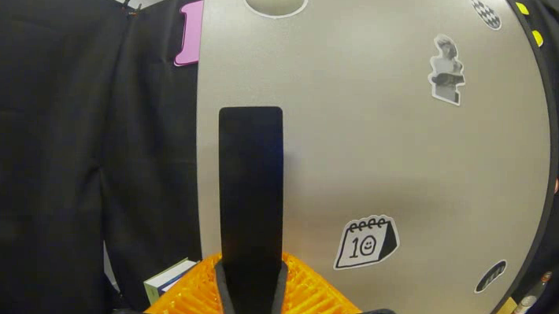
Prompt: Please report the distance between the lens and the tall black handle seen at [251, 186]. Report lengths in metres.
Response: 0.126 m

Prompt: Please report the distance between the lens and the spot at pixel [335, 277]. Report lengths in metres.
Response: 0.161 m

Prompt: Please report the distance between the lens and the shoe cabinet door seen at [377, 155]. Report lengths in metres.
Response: 0.160 m

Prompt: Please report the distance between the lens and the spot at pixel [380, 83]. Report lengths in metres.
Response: 0.160 m

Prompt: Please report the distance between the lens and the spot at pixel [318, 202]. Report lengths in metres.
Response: 0.160 m

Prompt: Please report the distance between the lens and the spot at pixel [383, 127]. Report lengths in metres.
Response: 0.160 m

